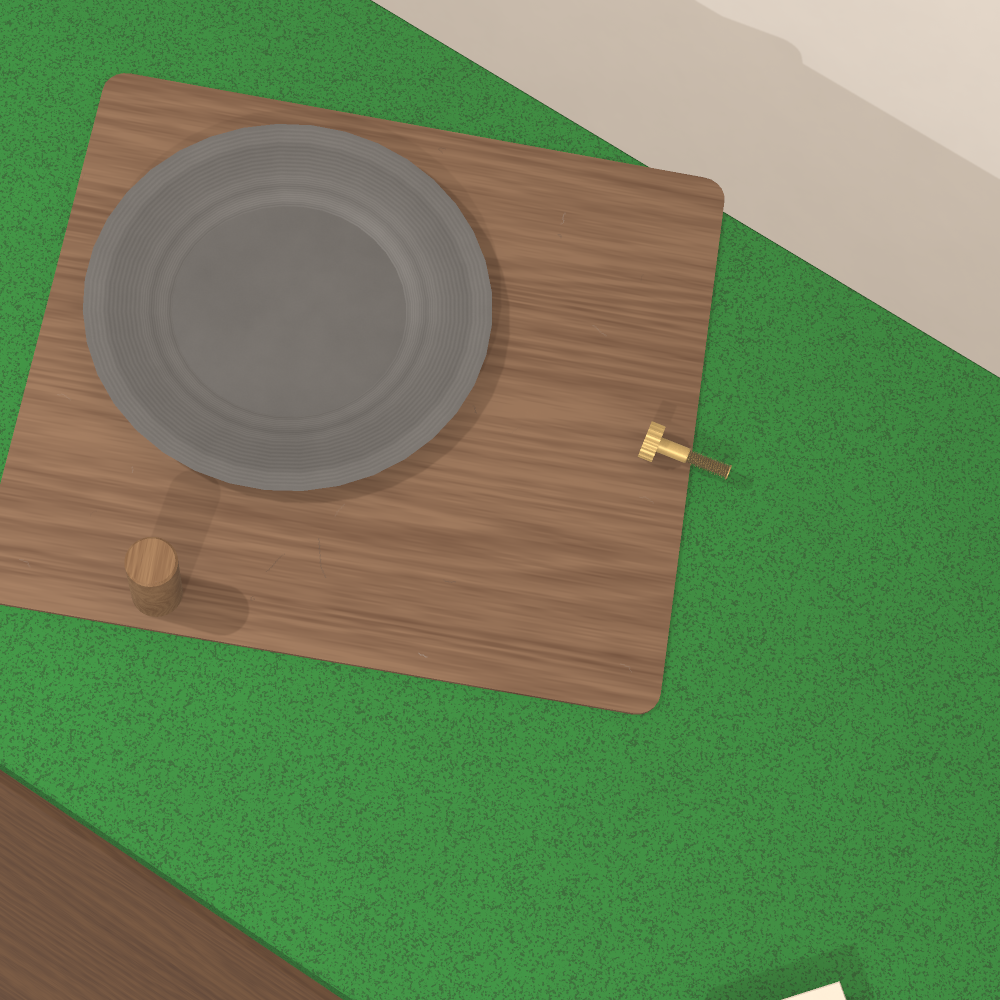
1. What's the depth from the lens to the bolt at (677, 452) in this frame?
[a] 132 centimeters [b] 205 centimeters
a
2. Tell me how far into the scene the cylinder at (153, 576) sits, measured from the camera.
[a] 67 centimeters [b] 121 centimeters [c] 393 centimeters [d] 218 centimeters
b
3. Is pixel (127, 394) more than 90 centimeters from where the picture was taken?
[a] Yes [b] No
a
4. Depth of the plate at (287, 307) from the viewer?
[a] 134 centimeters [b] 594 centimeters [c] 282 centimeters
a
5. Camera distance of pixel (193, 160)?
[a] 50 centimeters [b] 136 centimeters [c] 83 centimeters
b
